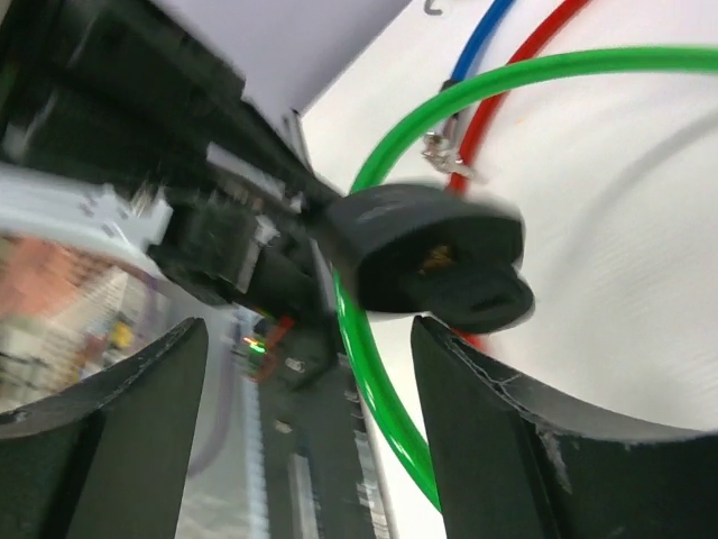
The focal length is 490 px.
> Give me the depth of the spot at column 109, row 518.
About 7 centimeters.
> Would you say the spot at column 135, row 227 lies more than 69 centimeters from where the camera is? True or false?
false
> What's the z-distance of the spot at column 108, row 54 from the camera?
The spot at column 108, row 54 sits about 13 centimeters away.
